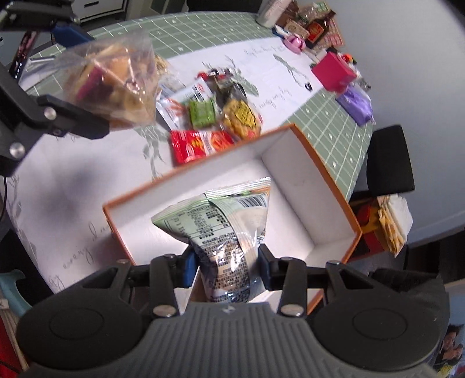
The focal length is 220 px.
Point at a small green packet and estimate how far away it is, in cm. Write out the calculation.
Pixel: (202, 113)
Edges: (189, 115), (215, 112)
Span in the image = sqrt((215 - 189)^2 + (115 - 112)^2) = 26 px
True span: about 4.4 cm
Distance from the camera = focal length * true span / span in the image = 220 * 4.4 / 26 = 37.2 cm
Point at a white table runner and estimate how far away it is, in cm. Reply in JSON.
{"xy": [72, 186], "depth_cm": 25.0}
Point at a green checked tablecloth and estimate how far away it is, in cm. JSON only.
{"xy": [334, 122], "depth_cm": 60.2}
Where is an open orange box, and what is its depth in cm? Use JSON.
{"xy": [310, 189], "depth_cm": 32.7}
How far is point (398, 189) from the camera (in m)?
0.52
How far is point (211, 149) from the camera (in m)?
0.36
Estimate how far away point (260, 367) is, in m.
0.04
